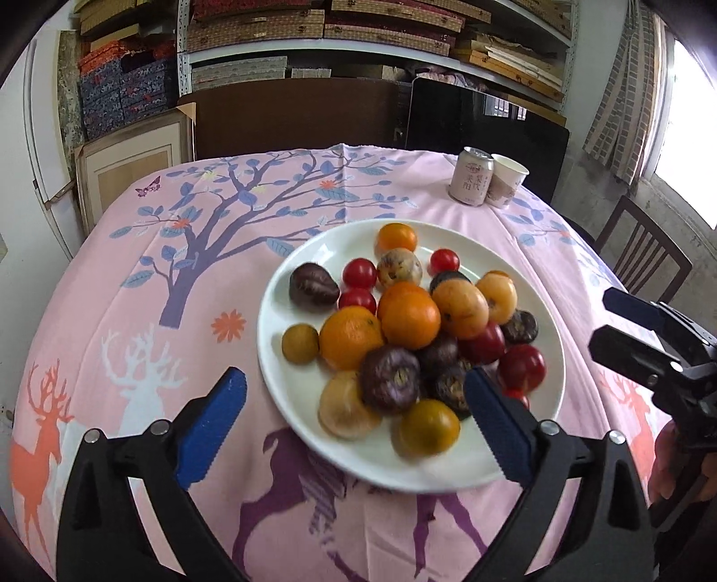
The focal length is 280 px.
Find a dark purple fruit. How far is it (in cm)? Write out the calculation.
Position in the image: (312, 285)
Opposite edges: (289, 281), (339, 294)
Size in pixels = √((339 − 289)² + (294 − 281)²) = 52 px
Actual size ≈ 4.1 cm
Distance = focal length × actual size / size in pixels = 280 × 4.1 / 52 = 22.1 cm
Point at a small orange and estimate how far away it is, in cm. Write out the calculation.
Position in the image: (397, 237)
Opposite edges: (376, 240), (417, 235)
Size in pixels = √((417 − 376)² + (240 − 235)²) = 41 px
Actual size ≈ 4.2 cm
Distance = focal length × actual size / size in pixels = 280 × 4.2 / 41 = 28.7 cm
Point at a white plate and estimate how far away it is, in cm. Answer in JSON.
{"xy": [448, 469], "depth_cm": 14.0}
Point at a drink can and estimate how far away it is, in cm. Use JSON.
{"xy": [471, 181], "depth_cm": 39.3}
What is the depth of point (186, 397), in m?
0.169
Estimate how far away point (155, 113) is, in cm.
74.7
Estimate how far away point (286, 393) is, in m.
0.158
